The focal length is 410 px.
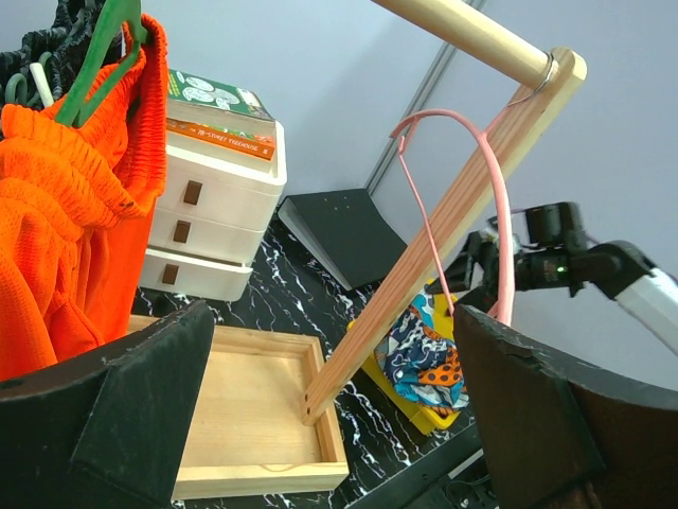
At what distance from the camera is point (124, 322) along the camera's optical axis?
557 mm

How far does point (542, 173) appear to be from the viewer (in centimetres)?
91.7

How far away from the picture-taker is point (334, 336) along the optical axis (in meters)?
0.82

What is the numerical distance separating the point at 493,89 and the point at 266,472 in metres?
0.94

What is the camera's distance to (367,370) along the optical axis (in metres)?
0.78

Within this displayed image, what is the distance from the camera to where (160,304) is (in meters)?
0.69

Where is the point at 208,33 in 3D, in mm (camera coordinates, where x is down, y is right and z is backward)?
(-391, -230, -712)

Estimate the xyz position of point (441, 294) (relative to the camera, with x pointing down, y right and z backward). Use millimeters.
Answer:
(62, 175, -717)

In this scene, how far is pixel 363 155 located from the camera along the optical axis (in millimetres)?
1168

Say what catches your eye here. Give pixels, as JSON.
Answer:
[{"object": "plain orange shorts", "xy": [64, 244]}, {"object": "pink hanger", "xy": [502, 212]}]

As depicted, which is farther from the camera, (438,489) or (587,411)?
(438,489)

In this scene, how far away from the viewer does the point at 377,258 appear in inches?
42.13

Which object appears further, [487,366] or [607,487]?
[487,366]

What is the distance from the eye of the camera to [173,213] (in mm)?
648

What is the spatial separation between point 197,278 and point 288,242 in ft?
1.04

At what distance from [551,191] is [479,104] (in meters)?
0.28

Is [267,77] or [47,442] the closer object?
[47,442]

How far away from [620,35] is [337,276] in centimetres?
74.6
